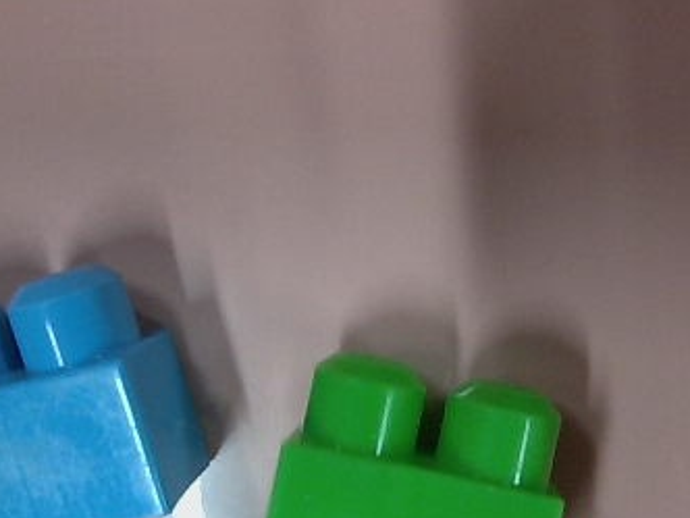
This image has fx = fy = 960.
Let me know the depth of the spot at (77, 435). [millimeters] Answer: 218 mm
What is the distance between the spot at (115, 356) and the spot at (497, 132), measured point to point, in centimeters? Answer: 10.1 cm
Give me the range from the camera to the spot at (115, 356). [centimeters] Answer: 21.7 cm
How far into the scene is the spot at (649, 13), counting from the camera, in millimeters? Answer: 214 mm
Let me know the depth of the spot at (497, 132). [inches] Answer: 8.8 in
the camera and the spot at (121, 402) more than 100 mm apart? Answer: Yes
